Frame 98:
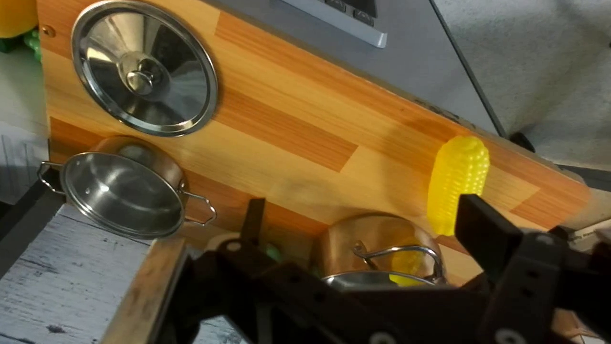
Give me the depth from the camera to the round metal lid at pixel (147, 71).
23.2 centimeters

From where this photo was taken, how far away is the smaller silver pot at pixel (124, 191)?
30.0 centimeters

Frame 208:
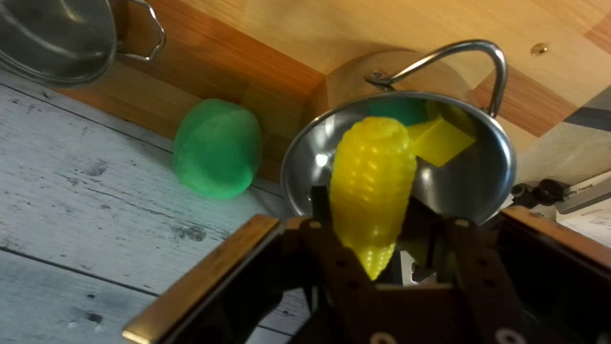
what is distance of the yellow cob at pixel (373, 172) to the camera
13.8 centimeters

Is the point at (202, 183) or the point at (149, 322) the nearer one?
the point at (149, 322)

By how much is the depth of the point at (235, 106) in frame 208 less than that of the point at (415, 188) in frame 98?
4.0 centimeters

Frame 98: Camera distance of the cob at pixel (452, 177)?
21.6 centimeters

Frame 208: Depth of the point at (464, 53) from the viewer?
20.8 centimeters

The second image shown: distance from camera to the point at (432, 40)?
20.5 centimeters

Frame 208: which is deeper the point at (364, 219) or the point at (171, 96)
the point at (171, 96)

